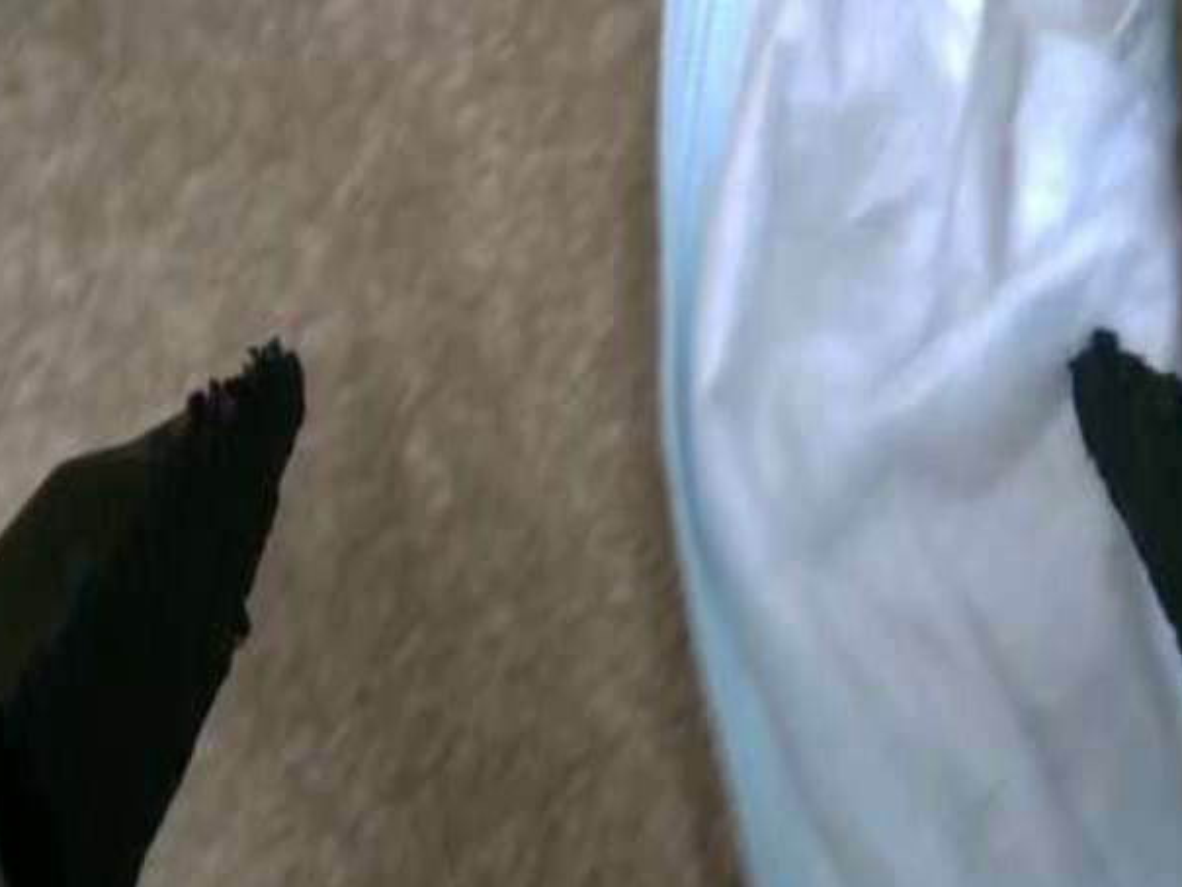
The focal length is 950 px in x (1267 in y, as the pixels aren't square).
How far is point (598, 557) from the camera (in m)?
0.131
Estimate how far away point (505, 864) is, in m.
0.123
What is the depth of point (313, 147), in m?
0.149
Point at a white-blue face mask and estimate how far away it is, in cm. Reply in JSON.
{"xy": [995, 796], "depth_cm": 11.7}
